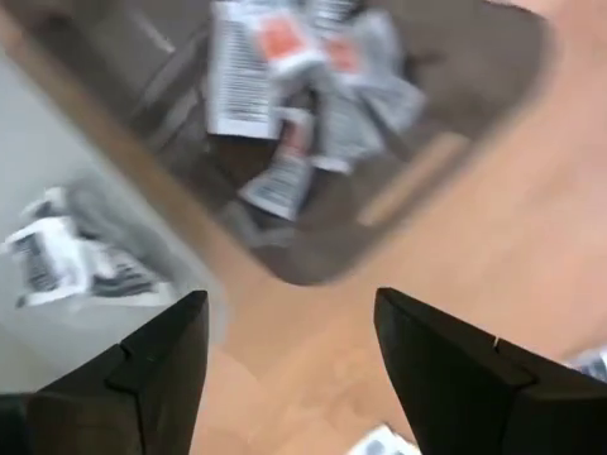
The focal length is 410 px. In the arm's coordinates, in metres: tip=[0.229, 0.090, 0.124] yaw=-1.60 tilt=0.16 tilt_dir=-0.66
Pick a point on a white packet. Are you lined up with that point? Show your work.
White packet: at (277, 188)
Where the gripper would land: (248, 217)
Error right in the image ≈ 0.016 m
Error up in the image ≈ 0.016 m
Image right, in the arm's axes = (cos(yaw), sin(yaw)) = (cos(-1.60), sin(-1.60)) = (-0.029, -1.000)
Image up, in the arm's axes = (-sin(yaw), cos(yaw)) = (1.000, -0.029)
Move = error right × image right + error up × image up = 0.016 × (-0.029, -1.000) + 0.016 × (1.000, -0.029) = (0.016, -0.016) m
Target = tip + move = (0.229, 0.090) + (0.016, -0.016) = (0.245, 0.074) m
Distance to move = √(0.016² + (-0.016)²) = 0.023 m
Lined up (within 0.02 m)? 0.023 ≥ 0.02, so no
